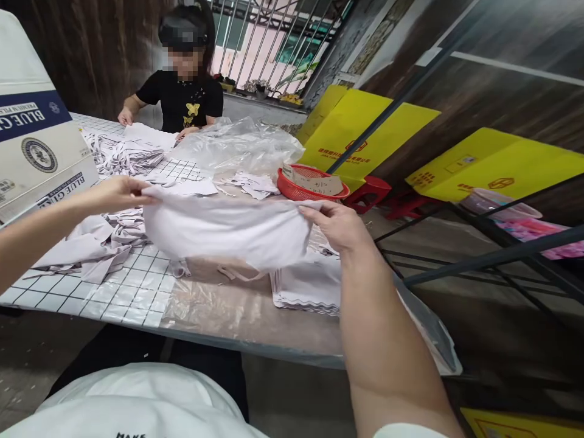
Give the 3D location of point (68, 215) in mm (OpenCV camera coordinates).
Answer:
(-258, -6, 152)

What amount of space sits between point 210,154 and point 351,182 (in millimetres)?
1600

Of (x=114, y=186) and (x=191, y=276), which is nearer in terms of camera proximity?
(x=114, y=186)

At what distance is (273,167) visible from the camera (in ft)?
3.11

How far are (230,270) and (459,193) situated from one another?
2.50 metres

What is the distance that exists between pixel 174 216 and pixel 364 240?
0.29 meters

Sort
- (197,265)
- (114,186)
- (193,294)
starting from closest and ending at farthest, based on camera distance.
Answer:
(114,186) < (193,294) < (197,265)

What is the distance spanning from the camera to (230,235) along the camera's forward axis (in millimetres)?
328

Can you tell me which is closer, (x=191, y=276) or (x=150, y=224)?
(x=150, y=224)

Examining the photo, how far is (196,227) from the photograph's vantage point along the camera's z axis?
301 millimetres

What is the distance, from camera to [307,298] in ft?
1.54

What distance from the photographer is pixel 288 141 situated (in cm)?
94.8

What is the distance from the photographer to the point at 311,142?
171.9 cm

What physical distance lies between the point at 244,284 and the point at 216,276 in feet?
0.24

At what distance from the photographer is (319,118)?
1.67 metres

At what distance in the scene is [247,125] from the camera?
997 mm

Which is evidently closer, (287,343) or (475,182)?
(287,343)

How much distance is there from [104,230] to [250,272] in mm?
366

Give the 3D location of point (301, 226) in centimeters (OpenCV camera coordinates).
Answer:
(1.2, 1.7, 36.5)

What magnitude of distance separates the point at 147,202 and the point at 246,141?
787 mm

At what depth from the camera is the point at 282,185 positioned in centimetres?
87.3

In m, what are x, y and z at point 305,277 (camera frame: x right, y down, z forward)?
(0.024, 0.180, 0.496)

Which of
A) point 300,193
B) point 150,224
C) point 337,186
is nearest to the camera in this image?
point 150,224
